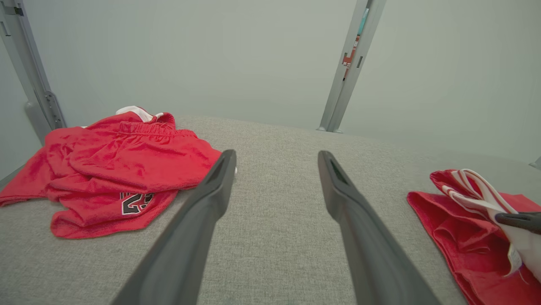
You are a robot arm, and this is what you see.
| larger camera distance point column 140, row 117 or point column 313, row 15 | Point column 313, row 15 |
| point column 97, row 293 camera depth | 153 millimeters |
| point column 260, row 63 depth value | 648 millimeters |
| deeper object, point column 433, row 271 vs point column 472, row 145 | Point column 472, row 145 |
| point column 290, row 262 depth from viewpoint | 193 millimeters |
